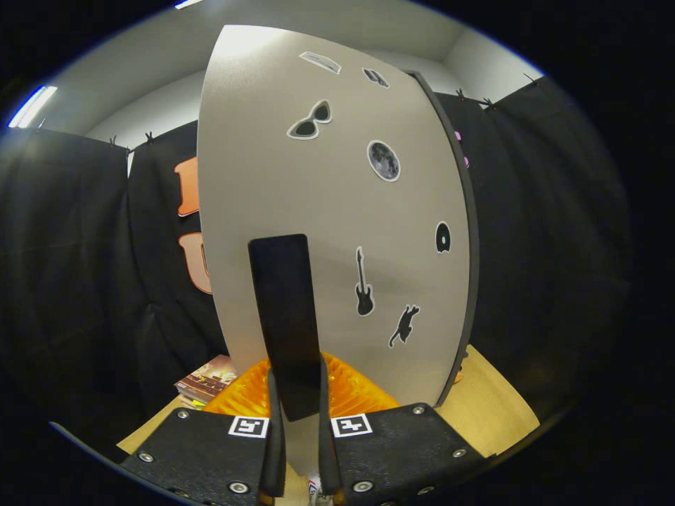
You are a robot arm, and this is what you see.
what's the real distance the point at <140, 160> to the point at <193, 150>
In centimetres, please. No need to be exact.
=> 33 centimetres
Under 40 centimetres from the camera, the point at <157, 361>? Yes or no?
=> no
Estimate how far from the lens the point at <193, 150> is. In centimetres, please. No need to be exact.
=> 71 centimetres
What's the as-the-crow-flies distance from the point at <148, 316> to the point at <173, 355>? In centimetres, please. No need to be exact.
=> 23 centimetres
Where along the depth axis is the point at <130, 228>, counting from the camera? In centimetres, please. No need to be exact.
=> 68 centimetres
Measure the straight-line distance from the point at <130, 228> to the point at <179, 133>. In centimetres, please. No need to be exact.
=> 54 centimetres
How far does the camera sit from the point at <148, 316>? In centimetres, please. No need to be exact.
=> 68 centimetres
Range to the point at <179, 133>? In centimetres, please. No need to be exact.
=> 71 centimetres
